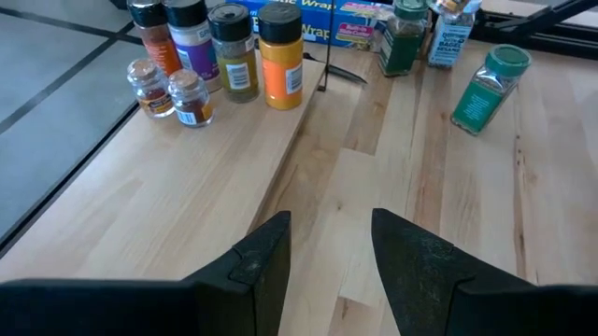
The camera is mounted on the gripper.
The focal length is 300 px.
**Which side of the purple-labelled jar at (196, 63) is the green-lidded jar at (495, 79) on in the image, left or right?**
Right.

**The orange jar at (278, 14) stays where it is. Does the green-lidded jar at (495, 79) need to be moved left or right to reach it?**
Left.

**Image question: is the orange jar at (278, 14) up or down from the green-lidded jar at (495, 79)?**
Up.

